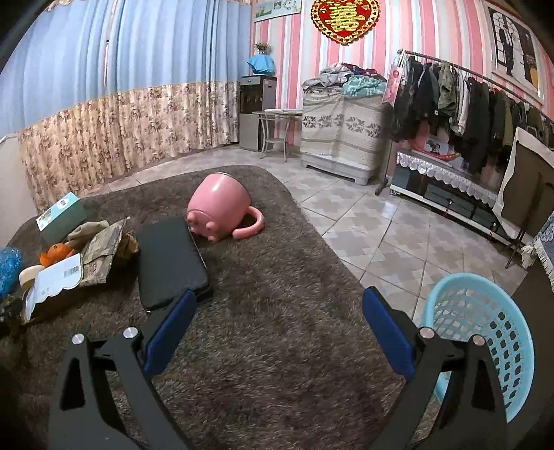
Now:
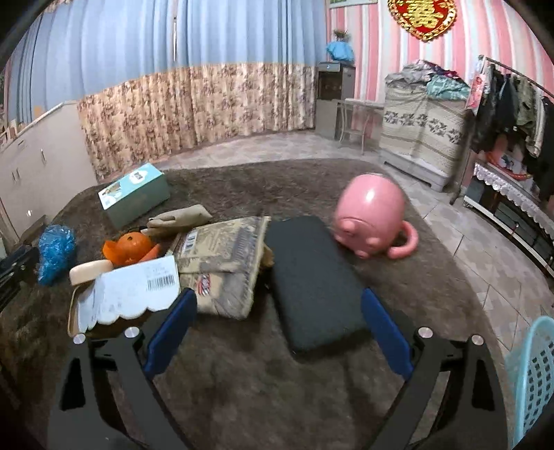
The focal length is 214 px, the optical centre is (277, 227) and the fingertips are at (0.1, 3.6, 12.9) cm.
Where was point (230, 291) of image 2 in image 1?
[103, 267]
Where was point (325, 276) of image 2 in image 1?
[173, 256]
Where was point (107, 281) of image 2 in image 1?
[41, 276]
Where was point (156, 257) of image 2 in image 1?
[70, 256]
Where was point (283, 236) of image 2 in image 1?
[152, 233]
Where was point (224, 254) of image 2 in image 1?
[104, 246]
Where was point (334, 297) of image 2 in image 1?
[175, 270]
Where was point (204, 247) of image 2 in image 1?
[96, 245]
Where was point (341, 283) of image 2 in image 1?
[183, 260]
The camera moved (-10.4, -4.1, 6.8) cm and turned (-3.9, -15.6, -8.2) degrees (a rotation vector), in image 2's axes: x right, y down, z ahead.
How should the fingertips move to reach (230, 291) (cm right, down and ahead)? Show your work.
Same point in image 1: (103, 267)
Lens distortion: significant, but it mostly cancels in the depth
Corrected for the turn = (103, 267) rotated by (3.9, 15.6, 8.2) degrees = (182, 230)
Parallax in y = 230 - 291 = -61 px
Pixels from centre = 230 - 227 = 3 px
Depth = (focal length × move down - pixels from centre × move ahead) / parallax = (214 × (-4.1) - 3 × 6.8) / (-61) = (-877.4 - 20.4) / (-61) = -897.8 / (-61) = 14.7 cm
Right of the camera ≈ -3.4 cm
Down from the camera ≈ 4.6 cm
Offset = (right, down, depth) - fingertips = (-3.4, 4.6, 14.7) - (0.1, 3.6, 12.9) = (-3.5, 1.0, 1.8) cm
If I closed now, would that point be between the fingertips? maybe
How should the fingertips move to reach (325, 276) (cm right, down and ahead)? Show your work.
Same point in image 1: (173, 256)
Lens distortion: too large to triangulate
Depth ≈ 18.7 cm
Right of the camera ≈ 4.4 cm
Down from the camera ≈ 4.4 cm
Offset = (right, down, depth) - fingertips = (4.4, 4.4, 18.7) - (0.1, 3.6, 12.9) = (4.3, 0.8, 5.8) cm
If I closed now, would that point be between the fingertips? no
